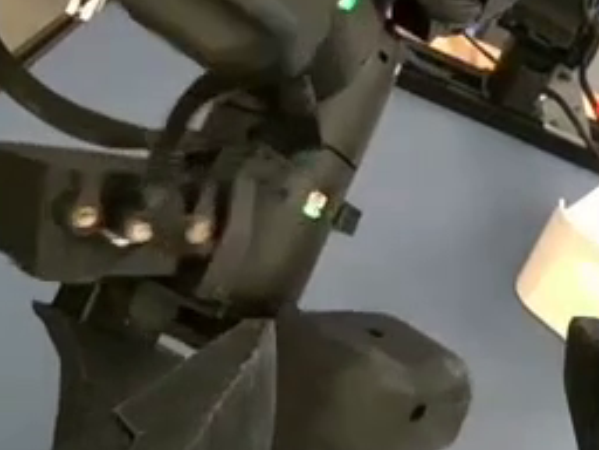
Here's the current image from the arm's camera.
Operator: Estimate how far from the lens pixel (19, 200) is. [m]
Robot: 0.211 m
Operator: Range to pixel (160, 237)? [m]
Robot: 0.219 m
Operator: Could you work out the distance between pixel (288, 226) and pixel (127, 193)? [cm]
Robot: 5.8 cm
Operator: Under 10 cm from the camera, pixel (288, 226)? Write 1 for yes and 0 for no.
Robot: 0
